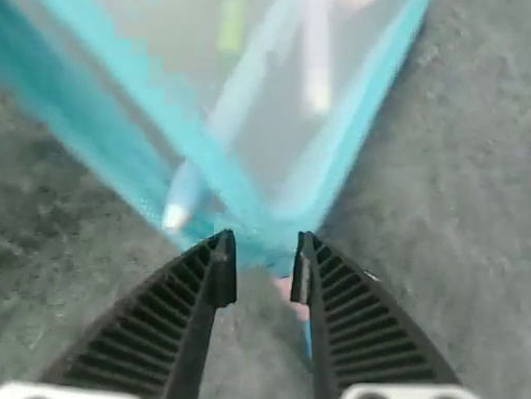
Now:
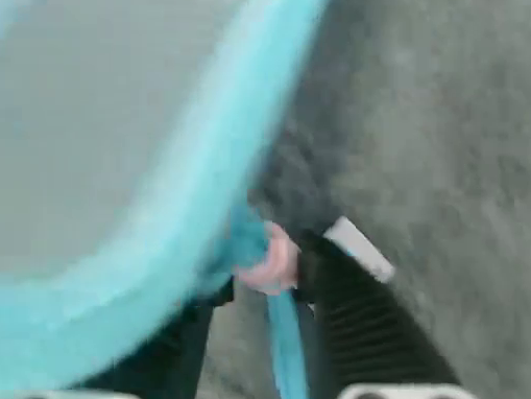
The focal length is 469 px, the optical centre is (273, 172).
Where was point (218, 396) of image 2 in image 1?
[266, 339]
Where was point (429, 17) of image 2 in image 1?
[412, 106]
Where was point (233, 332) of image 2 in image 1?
[279, 294]
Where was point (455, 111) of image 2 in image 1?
[427, 164]
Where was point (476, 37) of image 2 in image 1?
[440, 121]
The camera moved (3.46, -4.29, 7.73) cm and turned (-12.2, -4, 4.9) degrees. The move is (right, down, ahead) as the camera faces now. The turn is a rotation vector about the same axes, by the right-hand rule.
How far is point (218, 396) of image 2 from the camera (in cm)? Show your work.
Match in image 1: (266, 339)
Lens distortion: small
With the camera's turn undone = (266, 339) rotated by (12.2, 4, -4.9) degrees = (308, 232)
Shift in y = 232 - 396 = -164 px
Pixels from centre = 232 - 172 = 60 px
Depth = (focal length * move down - pixels from centre * move ahead) / shift = (469 * (-4.29) - 60 * 7.73) / (-164) = (-2012.01 - 463.8) / (-164) = -2475.81 / (-164) = 15.1 cm
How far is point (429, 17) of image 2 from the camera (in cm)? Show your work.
Match in image 1: (412, 106)
Lens distortion: small
With the camera's turn undone = (412, 106) rotated by (12.2, 4, -4.9) degrees = (447, -18)
Shift in y = -18 - 17 = -35 px
Pixels from centre = -18 - 172 = -190 px
Depth = (focal length * move down - pixels from centre * move ahead) / shift = (469 * (-4.29) - (-190) * 7.73) / (-35) = (-2012.01 - (-1468.7)) / (-35) = -543.31 / (-35) = 15.5 cm
